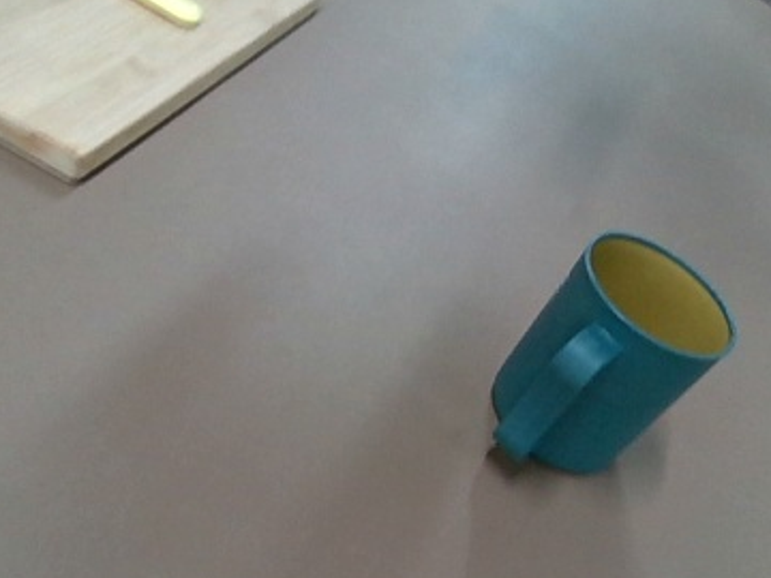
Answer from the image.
Query: How long do you think the cup at <632, 328> is?
Result: 126 millimetres.
Query: Check whether the width of the cup at <632, 328> is under 40 millimetres.
Result: No
Query: Depth estimate for the cup at <632, 328>, please.
Result: I'd say 340 millimetres.
